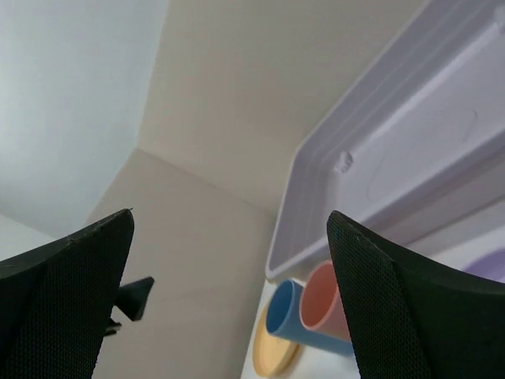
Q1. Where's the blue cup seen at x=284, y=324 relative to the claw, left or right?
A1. right

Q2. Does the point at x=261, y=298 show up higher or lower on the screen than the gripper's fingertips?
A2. lower

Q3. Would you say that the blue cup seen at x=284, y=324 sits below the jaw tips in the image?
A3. yes

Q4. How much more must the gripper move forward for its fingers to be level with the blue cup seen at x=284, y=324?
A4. 57mm

